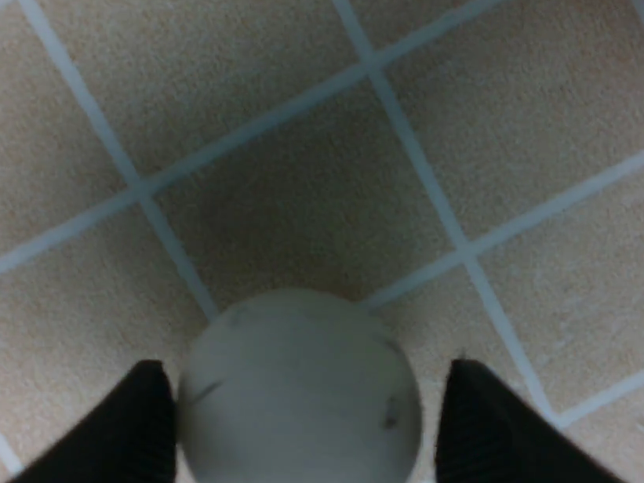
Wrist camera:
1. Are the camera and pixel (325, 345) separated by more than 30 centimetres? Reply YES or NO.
NO
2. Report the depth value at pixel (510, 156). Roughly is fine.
~13 centimetres
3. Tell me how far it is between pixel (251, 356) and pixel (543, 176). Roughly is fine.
~7 centimetres
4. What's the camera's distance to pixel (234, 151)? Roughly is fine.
~13 centimetres
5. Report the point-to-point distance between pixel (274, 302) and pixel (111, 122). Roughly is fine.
~4 centimetres
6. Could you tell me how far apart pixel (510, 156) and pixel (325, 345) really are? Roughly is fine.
~5 centimetres
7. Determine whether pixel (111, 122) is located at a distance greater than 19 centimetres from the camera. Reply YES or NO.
NO
